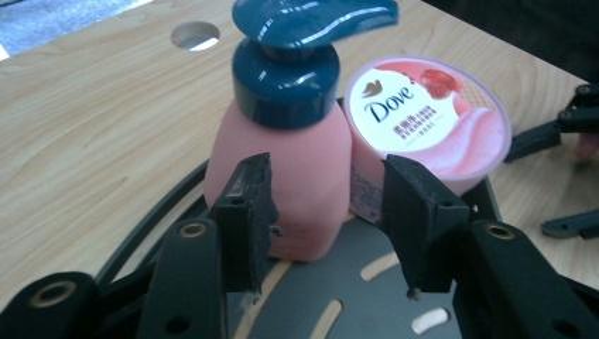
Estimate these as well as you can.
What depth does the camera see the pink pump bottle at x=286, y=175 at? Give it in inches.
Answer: 4.3 inches
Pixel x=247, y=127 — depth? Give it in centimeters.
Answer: 10.3 centimeters
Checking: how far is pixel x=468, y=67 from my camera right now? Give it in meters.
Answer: 0.317 meters
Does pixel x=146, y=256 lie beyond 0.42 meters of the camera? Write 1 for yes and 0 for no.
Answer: 0
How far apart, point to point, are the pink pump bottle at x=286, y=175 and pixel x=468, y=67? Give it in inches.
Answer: 11.6 inches
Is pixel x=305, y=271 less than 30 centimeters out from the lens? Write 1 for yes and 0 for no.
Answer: 1
